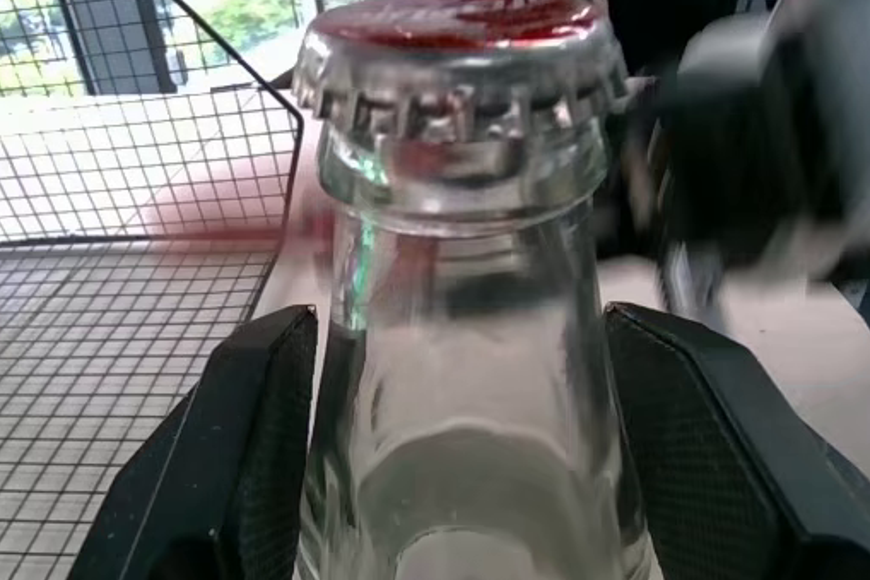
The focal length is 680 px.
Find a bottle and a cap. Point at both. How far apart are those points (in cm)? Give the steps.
Bottle: at (498, 142), depth ≈ 7.3 cm
Cap: at (464, 100), depth ≈ 7.0 cm
Difference across the image ≈ 0.6 cm
Depth difference = 7.3 − 7.0 = 0.3 cm
Total distance = √(difference across the image² + depth difference²) = √(0.6² + 0.3²) = 0.7 cm
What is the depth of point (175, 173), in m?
0.457
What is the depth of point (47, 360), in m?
0.310
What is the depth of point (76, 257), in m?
0.391
